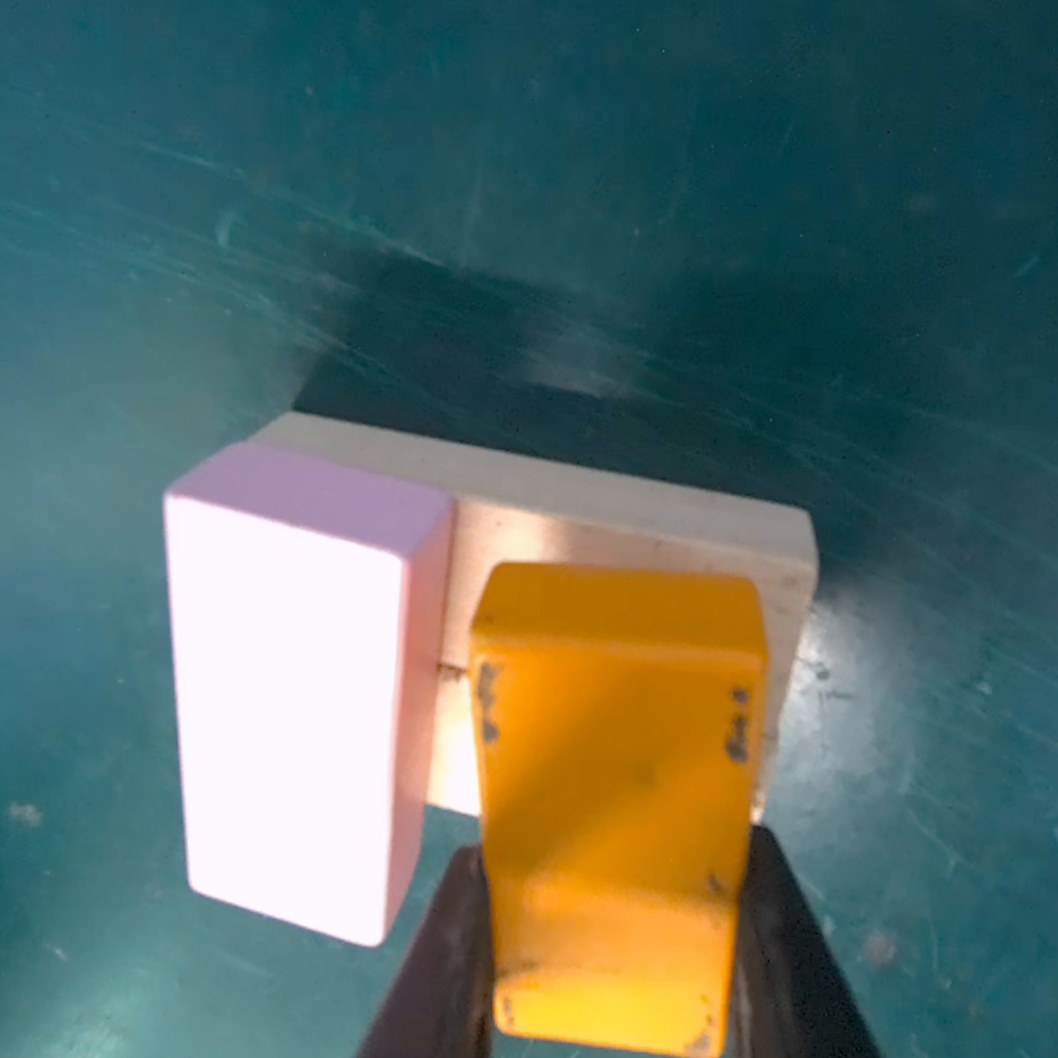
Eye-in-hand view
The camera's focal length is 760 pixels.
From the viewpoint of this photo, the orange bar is 72 mm away.
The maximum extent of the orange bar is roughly 52 mm.
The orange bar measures 26 mm across.
